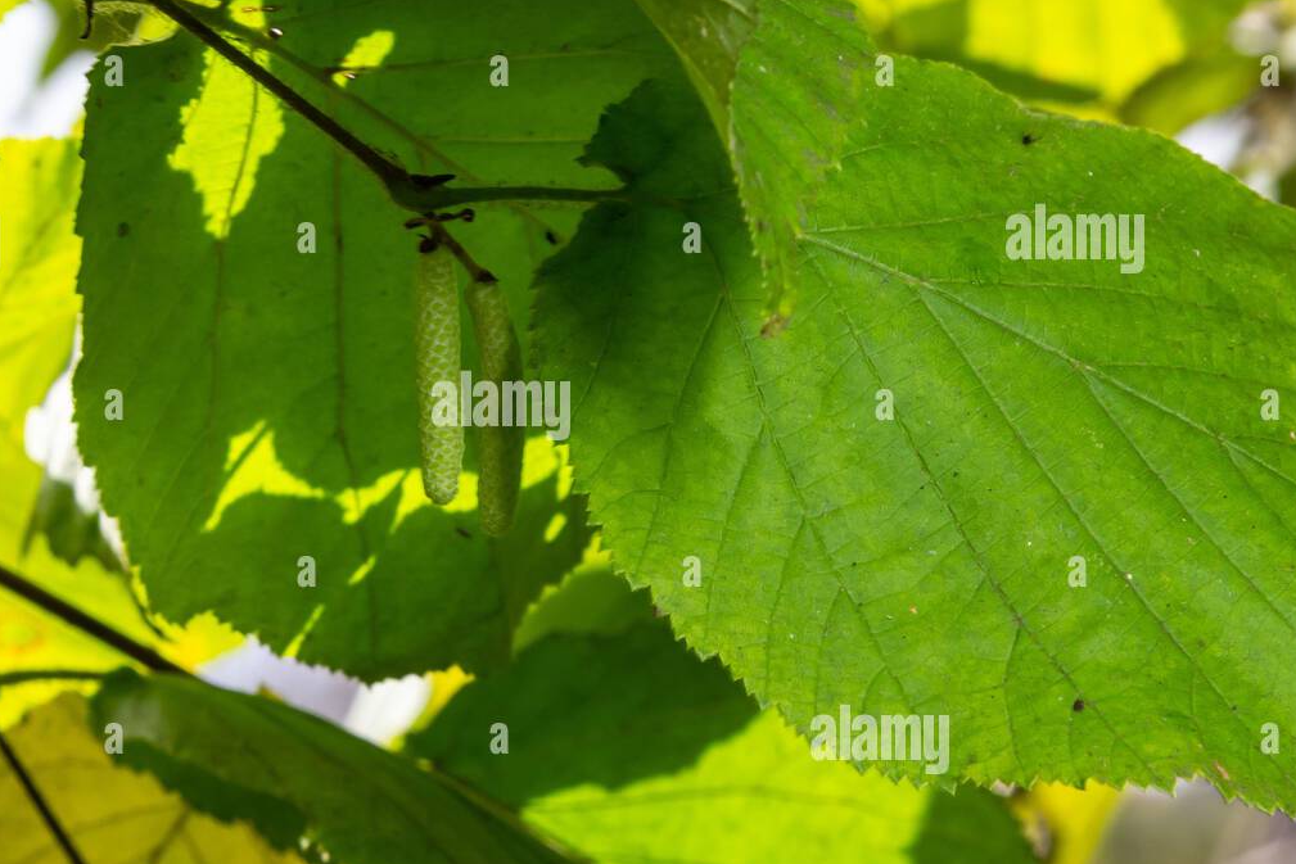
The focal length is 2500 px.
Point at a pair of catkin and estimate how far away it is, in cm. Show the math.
Location: (448, 369)
Edges: (445, 252), (484, 533)
Apparent span = sqrt((484 - 445)^2 + (533 - 252)^2) = 284 px
Real span: about 2.9 cm
Distance = focal length * real span / apparent span = 2500 * 2.9 / 284 = 25.5 cm
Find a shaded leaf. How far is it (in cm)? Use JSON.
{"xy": [385, 824], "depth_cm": 29.1}
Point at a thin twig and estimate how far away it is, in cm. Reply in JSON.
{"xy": [1, 742], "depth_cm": 30.9}
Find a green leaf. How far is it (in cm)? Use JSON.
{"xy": [329, 319], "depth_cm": 27.9}
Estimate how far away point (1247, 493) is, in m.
0.257
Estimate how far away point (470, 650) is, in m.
0.296
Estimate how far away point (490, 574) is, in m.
0.293
